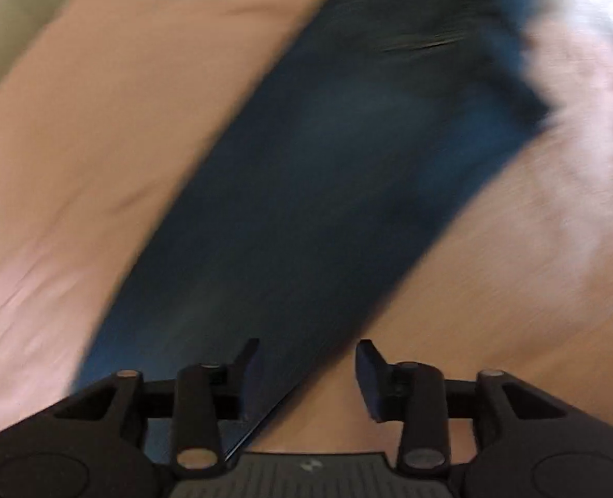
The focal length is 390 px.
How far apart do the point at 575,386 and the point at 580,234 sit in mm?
100

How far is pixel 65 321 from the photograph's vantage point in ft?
1.151

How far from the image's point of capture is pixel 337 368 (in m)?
0.239

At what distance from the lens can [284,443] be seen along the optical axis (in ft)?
0.773

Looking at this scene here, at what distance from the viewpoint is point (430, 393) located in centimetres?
9.0

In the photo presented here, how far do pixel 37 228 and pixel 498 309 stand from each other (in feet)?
1.741

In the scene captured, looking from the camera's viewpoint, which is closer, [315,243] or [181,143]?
[315,243]

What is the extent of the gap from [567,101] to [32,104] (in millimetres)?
849

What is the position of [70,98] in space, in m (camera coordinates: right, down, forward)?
(-0.395, -0.257, 0.525)

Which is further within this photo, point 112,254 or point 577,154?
point 112,254

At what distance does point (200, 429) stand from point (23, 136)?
2.426 feet

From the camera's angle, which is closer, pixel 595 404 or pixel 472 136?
pixel 595 404

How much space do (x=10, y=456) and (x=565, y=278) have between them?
0.897 feet

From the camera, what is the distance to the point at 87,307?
1.131 ft

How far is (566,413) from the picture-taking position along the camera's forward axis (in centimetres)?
7.0

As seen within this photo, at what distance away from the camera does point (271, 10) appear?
1.378ft

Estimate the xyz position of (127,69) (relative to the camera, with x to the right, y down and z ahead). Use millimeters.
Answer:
(-263, -268, 482)

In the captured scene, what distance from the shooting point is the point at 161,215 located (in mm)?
343

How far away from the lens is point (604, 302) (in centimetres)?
19.4

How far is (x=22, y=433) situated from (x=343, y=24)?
39.1 centimetres

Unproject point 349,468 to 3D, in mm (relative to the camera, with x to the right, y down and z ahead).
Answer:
(8, 39, 61)

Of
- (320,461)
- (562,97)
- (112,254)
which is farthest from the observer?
(112,254)

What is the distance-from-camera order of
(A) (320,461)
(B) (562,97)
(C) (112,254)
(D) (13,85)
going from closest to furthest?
1. (A) (320,461)
2. (B) (562,97)
3. (C) (112,254)
4. (D) (13,85)
